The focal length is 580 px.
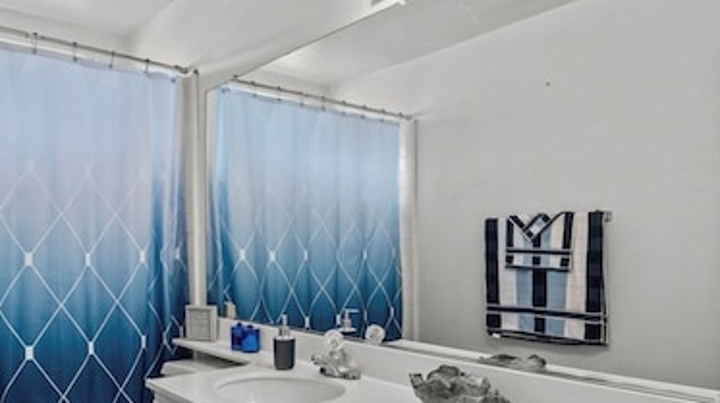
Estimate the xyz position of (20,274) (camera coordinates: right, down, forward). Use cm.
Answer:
(-127, 28, 212)

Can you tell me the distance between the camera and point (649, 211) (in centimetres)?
118

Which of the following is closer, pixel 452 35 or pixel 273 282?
pixel 452 35

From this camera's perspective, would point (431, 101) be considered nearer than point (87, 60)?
Yes

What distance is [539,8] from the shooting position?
141 cm

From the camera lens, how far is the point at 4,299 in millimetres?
2083

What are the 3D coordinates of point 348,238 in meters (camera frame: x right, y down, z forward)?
(-0.04, 0.13, 1.96)

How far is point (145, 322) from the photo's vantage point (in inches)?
93.7

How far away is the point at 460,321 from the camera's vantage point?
4.98 ft

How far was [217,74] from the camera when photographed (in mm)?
2501

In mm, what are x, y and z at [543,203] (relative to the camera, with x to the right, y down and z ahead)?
(412, 8, 1334)

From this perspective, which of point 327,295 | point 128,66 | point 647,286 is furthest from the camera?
point 128,66

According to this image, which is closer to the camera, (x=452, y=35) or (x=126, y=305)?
(x=452, y=35)

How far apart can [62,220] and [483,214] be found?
64.7 inches

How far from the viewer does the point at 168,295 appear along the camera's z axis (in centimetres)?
244

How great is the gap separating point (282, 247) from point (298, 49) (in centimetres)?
73

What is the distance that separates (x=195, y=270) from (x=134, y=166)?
0.52 metres

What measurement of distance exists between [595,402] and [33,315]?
196 centimetres

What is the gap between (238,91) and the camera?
2.39 meters

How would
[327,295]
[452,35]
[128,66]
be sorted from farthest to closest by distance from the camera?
[128,66] > [327,295] > [452,35]

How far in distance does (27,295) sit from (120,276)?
1.12 ft

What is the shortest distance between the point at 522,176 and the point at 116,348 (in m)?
1.78

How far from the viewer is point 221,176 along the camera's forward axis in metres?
2.42
